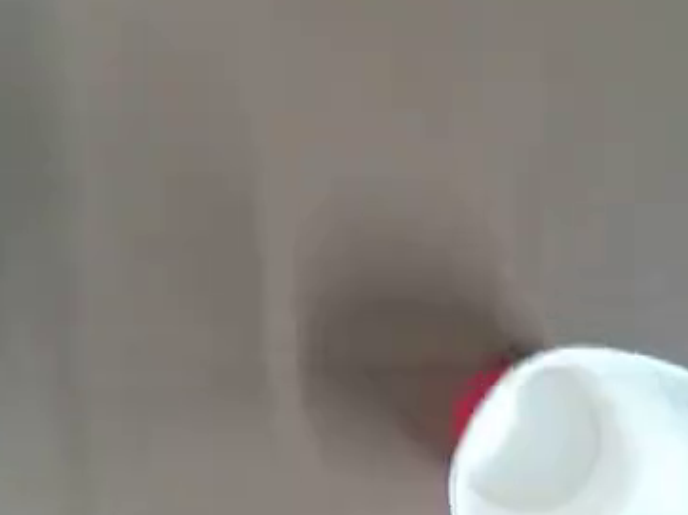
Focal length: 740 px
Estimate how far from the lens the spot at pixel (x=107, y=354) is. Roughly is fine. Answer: 11 inches
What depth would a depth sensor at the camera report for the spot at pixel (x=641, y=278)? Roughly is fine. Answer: 11 inches
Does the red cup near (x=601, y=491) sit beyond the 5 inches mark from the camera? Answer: yes
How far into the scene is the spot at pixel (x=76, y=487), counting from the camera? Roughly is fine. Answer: 11 inches
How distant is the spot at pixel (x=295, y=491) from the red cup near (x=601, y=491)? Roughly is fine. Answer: 4 inches
